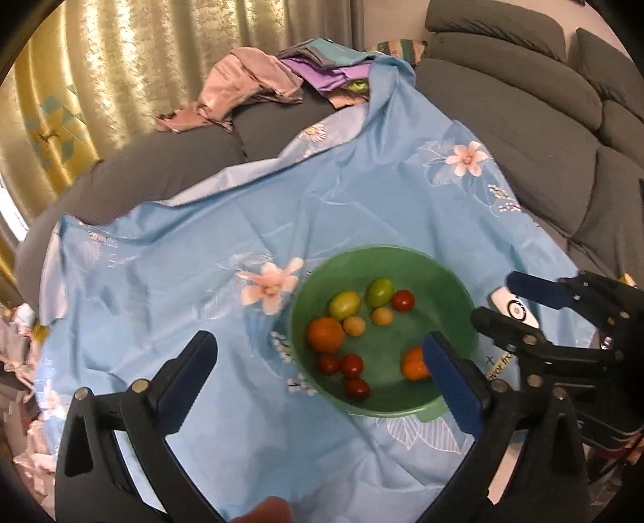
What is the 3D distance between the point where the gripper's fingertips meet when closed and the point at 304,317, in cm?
15.0

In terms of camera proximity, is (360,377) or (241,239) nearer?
(360,377)

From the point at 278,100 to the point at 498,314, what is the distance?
626mm

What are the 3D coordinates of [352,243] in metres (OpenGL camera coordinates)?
(0.050, 0.033, -0.413)

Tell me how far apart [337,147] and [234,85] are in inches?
11.68

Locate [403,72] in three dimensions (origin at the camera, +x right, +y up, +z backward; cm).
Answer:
(22.8, 54.4, -52.1)

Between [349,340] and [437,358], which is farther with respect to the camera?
[349,340]

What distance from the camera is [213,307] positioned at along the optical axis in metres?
0.324

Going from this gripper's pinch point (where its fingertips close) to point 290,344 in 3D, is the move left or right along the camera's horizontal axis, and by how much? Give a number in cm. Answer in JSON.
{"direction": "left", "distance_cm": 3.1}

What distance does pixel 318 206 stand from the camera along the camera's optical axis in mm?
469

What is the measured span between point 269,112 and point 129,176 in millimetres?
370

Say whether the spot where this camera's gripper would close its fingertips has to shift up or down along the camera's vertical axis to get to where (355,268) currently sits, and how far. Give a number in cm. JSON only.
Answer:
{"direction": "up", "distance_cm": 2.7}

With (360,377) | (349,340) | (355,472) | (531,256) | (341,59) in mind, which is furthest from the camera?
(341,59)

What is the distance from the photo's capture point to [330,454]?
0.638ft

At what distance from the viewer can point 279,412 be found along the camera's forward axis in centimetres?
24.8

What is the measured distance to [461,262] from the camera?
1.239 ft

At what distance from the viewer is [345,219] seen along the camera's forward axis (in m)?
0.454

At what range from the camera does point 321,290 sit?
300 millimetres

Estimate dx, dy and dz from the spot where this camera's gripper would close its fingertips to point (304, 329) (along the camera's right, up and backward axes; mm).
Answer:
(-21, -42, -145)

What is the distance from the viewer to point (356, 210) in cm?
47.0

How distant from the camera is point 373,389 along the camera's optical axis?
25.7 centimetres

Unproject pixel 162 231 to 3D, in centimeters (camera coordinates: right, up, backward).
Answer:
(-35.8, 6.9, -46.2)

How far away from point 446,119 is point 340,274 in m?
0.570

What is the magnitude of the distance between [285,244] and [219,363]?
0.220 metres

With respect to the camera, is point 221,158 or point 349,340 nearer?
point 349,340

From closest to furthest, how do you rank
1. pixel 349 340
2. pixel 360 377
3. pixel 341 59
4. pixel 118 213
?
pixel 360 377 → pixel 349 340 → pixel 118 213 → pixel 341 59

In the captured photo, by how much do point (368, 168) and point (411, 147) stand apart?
0.467 feet
